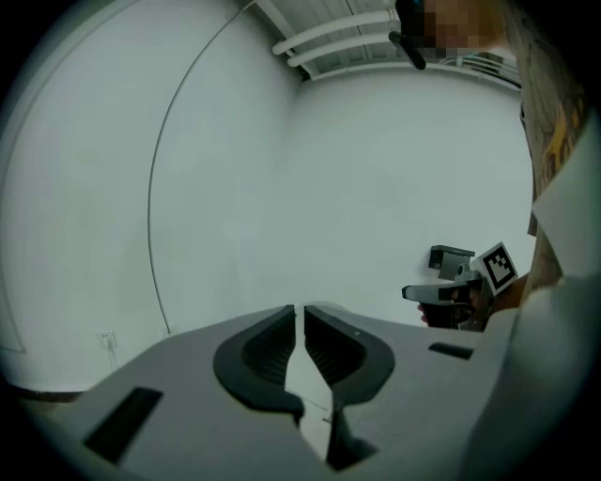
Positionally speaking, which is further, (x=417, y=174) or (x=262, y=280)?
(x=262, y=280)

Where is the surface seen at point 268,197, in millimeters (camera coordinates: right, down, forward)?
(-263, -329, 1083)

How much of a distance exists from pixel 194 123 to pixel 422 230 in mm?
1269

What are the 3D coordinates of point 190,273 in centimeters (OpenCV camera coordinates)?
(-59.4, 18.6, 63.3)

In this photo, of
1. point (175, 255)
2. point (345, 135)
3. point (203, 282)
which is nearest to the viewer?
point (175, 255)

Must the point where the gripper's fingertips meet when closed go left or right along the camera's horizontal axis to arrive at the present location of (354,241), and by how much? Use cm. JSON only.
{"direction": "right", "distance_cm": 27.6}

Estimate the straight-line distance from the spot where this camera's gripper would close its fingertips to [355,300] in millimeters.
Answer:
681

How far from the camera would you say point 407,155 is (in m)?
0.633

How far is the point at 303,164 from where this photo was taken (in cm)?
97.5

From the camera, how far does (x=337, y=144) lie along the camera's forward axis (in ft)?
2.835

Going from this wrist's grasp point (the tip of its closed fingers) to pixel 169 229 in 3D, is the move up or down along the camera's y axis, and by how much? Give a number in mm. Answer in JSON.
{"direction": "up", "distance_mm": 98}

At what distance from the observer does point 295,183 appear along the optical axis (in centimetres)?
98.4

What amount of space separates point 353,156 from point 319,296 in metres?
0.884

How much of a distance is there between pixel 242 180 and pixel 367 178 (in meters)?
0.778

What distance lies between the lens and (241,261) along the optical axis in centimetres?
94.4

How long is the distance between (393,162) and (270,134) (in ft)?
3.052

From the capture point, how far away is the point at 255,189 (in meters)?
0.966

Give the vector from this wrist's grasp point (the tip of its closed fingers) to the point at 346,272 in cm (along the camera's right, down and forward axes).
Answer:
(23.5, 12.6, 61.3)

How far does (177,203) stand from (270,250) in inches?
25.17

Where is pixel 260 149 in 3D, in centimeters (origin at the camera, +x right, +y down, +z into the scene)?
(-30.2, -66.4, 92.9)

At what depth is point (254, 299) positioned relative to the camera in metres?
1.003

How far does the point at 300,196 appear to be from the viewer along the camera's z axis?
946mm

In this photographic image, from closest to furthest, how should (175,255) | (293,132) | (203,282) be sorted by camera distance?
(175,255), (203,282), (293,132)

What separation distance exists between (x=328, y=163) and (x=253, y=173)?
1.717 ft

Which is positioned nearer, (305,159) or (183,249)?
(183,249)

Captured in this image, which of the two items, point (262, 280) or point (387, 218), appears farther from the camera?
point (262, 280)

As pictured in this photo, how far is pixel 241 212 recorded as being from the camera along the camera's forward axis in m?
0.891
